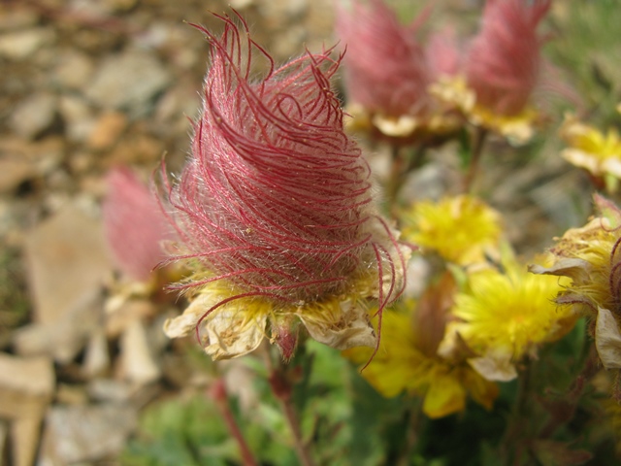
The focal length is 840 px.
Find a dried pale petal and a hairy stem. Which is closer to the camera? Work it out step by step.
Dried pale petal: at (220, 326), depth ~ 11.5 cm
Hairy stem: at (474, 158), depth ~ 17.0 cm
Depths: 11.5 < 17.0
Answer: dried pale petal
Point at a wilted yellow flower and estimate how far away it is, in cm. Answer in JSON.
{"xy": [422, 359], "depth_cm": 13.9}
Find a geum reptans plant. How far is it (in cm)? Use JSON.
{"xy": [278, 212], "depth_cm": 11.3}
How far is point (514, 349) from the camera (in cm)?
12.5
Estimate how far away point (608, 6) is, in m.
0.284
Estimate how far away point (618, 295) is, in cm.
10.8
